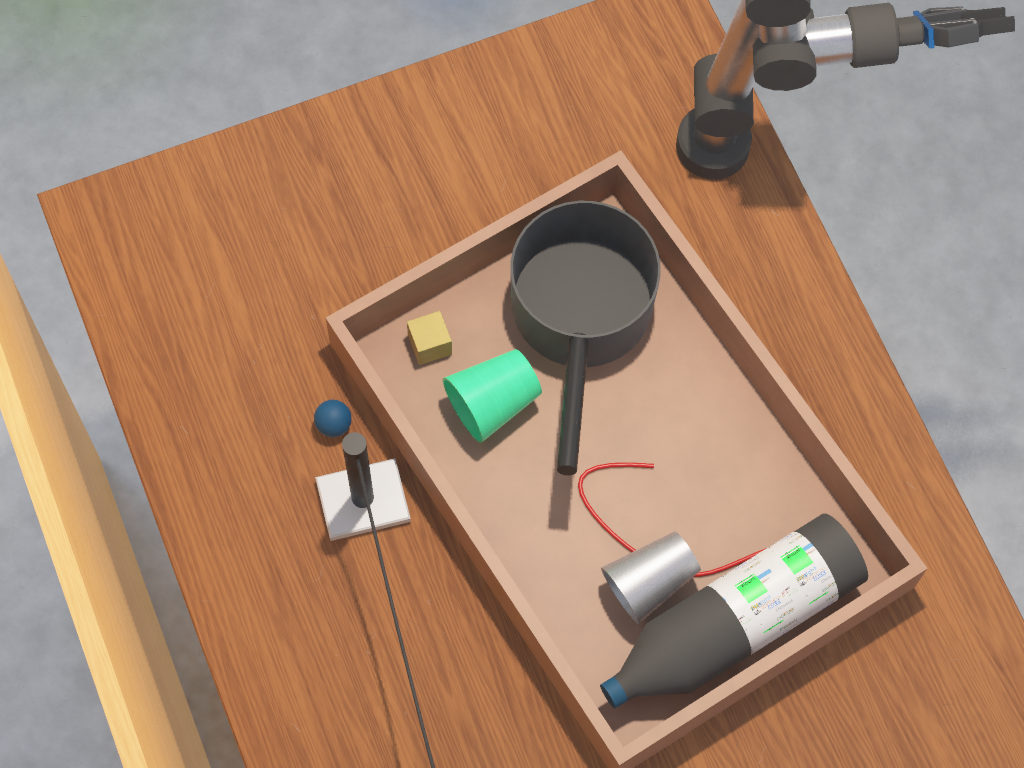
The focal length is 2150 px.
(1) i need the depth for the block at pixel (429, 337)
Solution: It's roughly 2.45 meters from the lens.
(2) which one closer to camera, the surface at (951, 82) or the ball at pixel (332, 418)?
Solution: The ball at pixel (332, 418) is closer.
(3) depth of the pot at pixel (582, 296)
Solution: That's 2.52 meters.
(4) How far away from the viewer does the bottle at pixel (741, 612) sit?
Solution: The camera is 2.29 meters from the bottle at pixel (741, 612).
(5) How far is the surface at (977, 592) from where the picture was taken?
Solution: Looks like 2.40 meters.
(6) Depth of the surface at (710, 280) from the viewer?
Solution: 2.45 meters or so.
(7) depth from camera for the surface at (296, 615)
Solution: Estimated at 2.38 meters.
